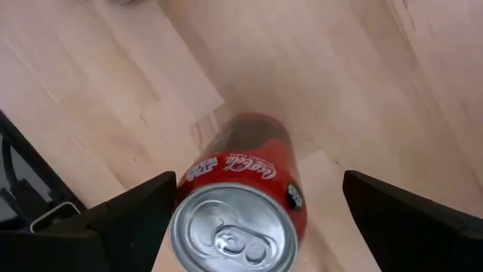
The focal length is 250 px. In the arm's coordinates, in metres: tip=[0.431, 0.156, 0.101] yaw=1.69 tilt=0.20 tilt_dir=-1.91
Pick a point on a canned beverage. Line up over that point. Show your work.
Canned beverage: at (238, 224)
Where the gripper would land: (262, 179)
Offset right in the image ≈ -0.007 m
Offset up in the image ≈ -0.010 m
Image right, in the arm's axes = (cos(yaw), sin(yaw)) = (cos(1.69), sin(1.69)) = (-0.119, 0.993)
Image up, in the arm's axes = (-sin(yaw), cos(yaw)) = (-0.993, -0.119)
Move = offset right · image right + offset up · image up = -0.007 · (-0.119, 0.993) + (-0.010) · (-0.993, -0.119) = (0.011, -0.006) m
Target = tip + move = (0.431, 0.156) + (0.011, -0.006) = (0.442, 0.150) m
Length of the move = √(0.011² + (-0.006)²) = 0.013 m
Lined up before the move (within 0.02 m)? 0.013 < 0.02, so yes
